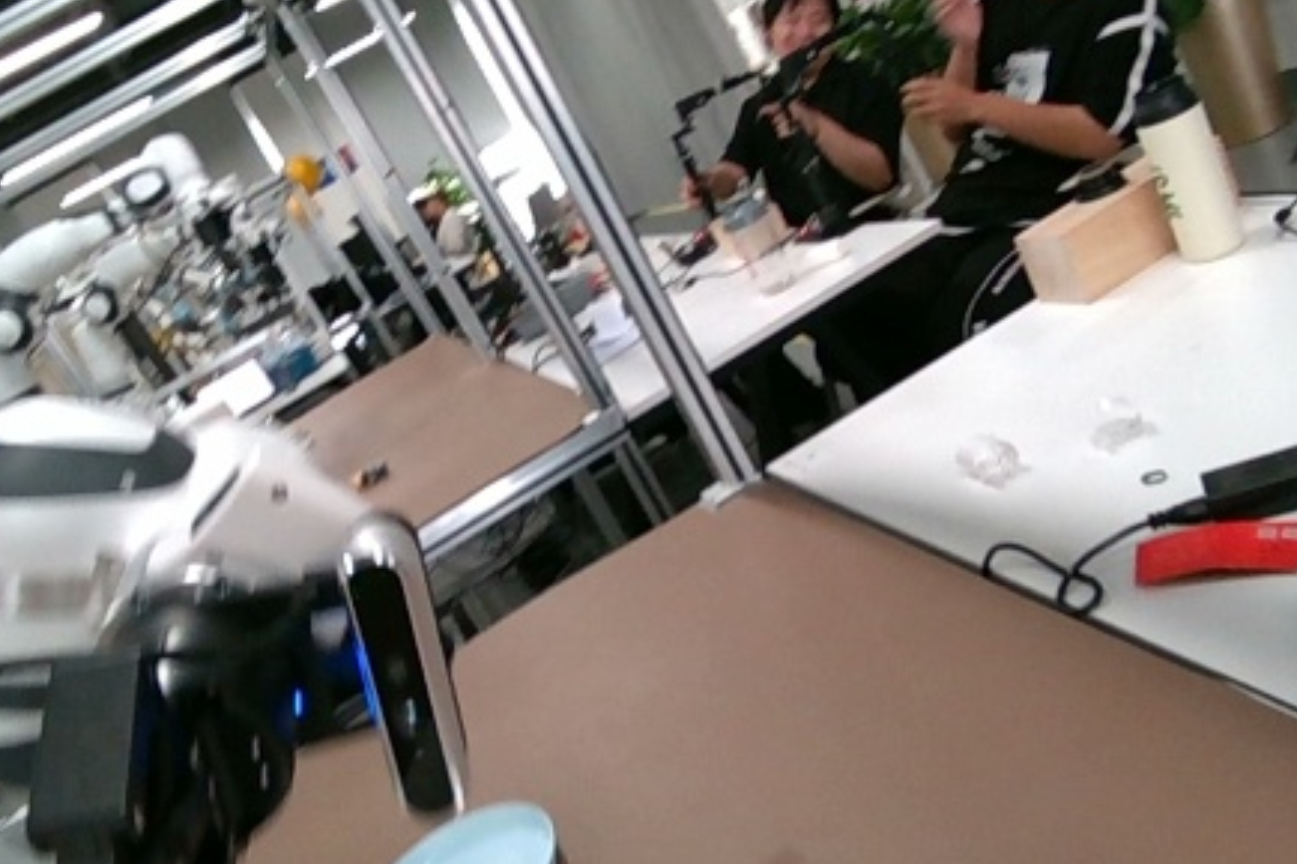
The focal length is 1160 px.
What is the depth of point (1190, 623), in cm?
78.4
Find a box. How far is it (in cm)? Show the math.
Position in the image: (1089, 249)
Edge pixels: (1075, 200), (1122, 283)
Span in the image = sqrt((1122 - 1075)^2 + (283 - 200)^2) = 95 px
Real span ≈ 11.6 cm
Distance from the camera = focal length * real span / span in the image = 1160 * 11.6 / 95 = 141.6 cm
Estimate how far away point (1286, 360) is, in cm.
103.4
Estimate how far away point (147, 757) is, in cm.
36.6
